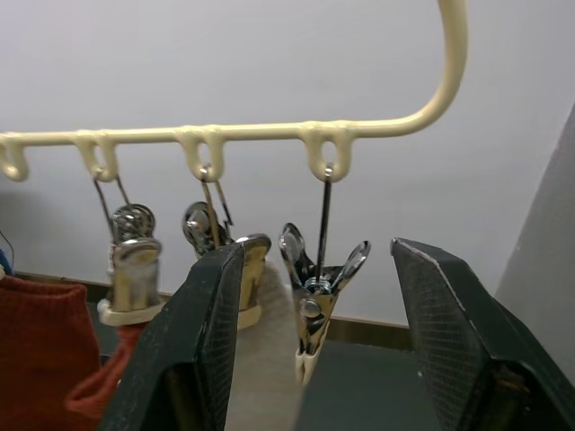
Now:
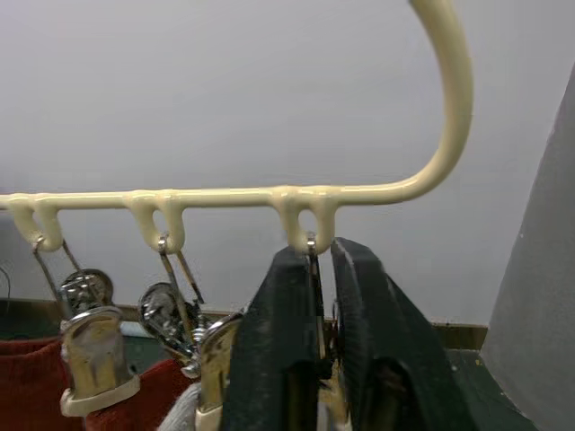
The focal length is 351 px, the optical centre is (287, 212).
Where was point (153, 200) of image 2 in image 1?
moved
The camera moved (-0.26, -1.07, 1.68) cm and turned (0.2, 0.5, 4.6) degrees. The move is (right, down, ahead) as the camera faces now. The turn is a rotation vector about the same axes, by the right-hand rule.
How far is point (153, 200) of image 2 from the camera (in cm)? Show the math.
Same point in image 1: it moved, so can't triangulate
Depth ≈ 10.4 cm
